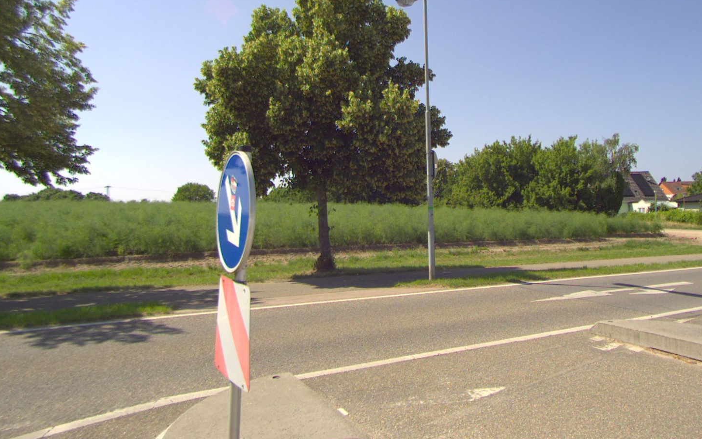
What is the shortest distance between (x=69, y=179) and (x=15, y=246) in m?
8.78

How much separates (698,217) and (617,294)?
173 ft

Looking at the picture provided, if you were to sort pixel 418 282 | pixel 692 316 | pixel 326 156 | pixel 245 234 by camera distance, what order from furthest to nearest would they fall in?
pixel 326 156 → pixel 418 282 → pixel 692 316 → pixel 245 234

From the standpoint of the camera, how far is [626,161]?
65.7 m

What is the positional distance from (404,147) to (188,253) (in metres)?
10.4

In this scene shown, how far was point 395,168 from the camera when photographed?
459 inches

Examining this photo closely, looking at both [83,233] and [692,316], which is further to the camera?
[83,233]

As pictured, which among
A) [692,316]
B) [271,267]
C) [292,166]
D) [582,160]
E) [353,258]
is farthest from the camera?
[582,160]

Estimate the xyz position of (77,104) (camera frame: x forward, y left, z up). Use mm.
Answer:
(8777, 4988, 2011)

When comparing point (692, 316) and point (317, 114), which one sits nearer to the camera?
point (692, 316)

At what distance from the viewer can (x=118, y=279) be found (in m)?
13.0

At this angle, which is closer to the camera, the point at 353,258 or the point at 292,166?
the point at 292,166

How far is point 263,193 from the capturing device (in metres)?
13.1

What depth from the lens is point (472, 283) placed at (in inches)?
362

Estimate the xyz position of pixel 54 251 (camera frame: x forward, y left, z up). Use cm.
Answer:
(1649, 1004, -103)

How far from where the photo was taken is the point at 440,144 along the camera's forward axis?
15.1 metres

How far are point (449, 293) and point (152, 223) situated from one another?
677 inches

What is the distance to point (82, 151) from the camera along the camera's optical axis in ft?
35.8

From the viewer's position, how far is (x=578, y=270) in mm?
11099

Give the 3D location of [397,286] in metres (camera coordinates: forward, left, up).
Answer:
(9.19, -0.89, -1.24)

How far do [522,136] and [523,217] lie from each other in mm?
52618

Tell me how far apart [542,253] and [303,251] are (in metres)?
10.1

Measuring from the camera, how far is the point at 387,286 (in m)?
9.40
